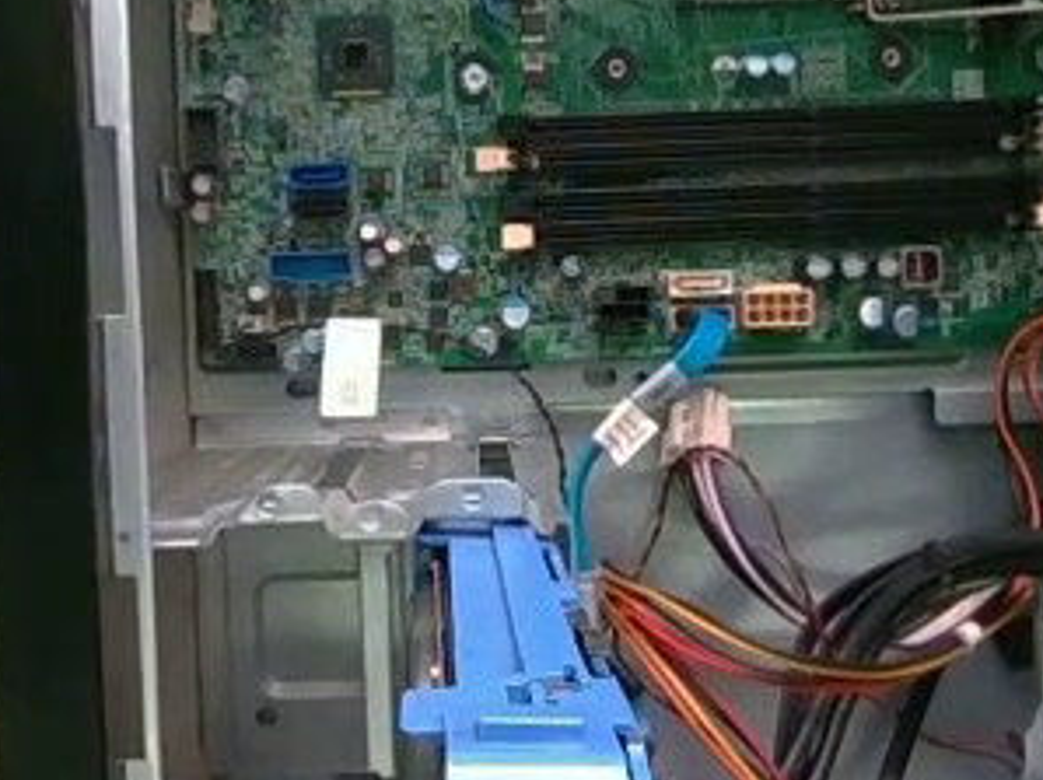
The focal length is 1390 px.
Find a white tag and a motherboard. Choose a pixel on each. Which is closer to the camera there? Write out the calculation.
White tag: pixel (348, 334), depth: about 32.8 cm
Motherboard: pixel (568, 61), depth: about 37.9 cm
Depths: 32.8 < 37.9
Closer: white tag
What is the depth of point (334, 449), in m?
0.365
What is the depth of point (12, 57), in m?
0.228
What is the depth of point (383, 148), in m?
0.381
